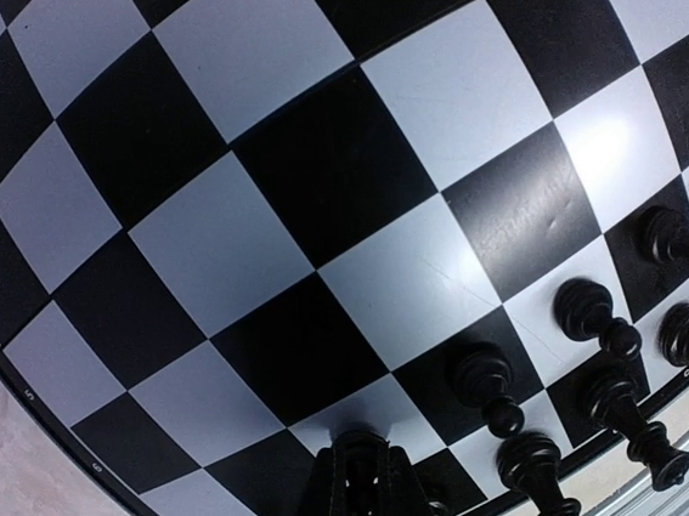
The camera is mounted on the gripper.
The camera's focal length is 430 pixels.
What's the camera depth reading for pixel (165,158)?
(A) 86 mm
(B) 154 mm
A
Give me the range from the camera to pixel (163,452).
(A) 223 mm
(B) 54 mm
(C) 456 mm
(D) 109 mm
D
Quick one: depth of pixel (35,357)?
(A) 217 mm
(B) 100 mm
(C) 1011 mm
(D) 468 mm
B
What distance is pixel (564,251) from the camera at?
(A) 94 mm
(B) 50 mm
A
